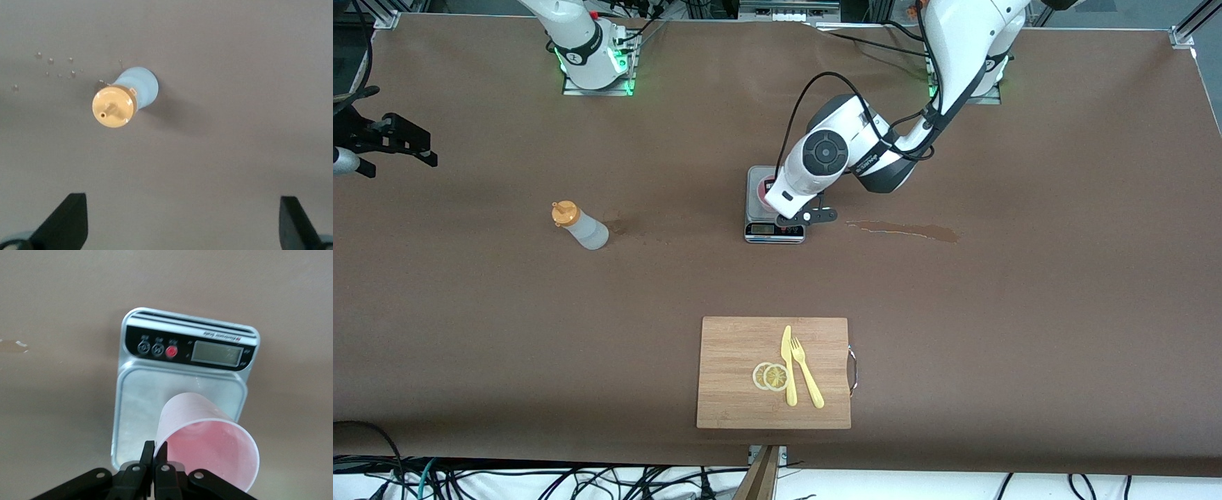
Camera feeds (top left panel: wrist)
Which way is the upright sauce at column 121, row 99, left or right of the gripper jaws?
left
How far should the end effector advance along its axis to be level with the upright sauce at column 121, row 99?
~24.8 cm
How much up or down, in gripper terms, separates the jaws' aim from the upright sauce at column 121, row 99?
up 1.0 cm
